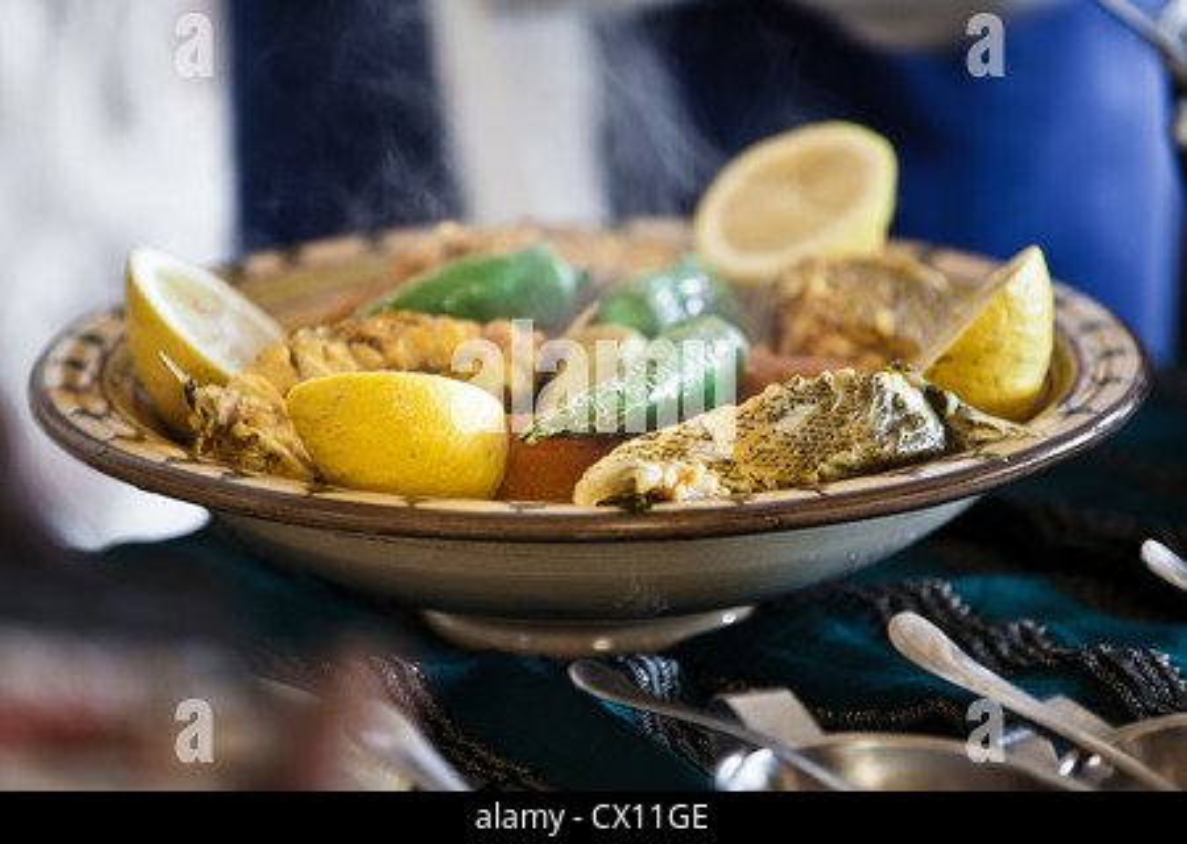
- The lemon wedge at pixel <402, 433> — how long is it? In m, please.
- roughly 0.070 m
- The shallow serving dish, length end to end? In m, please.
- roughly 0.338 m
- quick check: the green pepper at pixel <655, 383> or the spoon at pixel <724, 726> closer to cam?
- the spoon
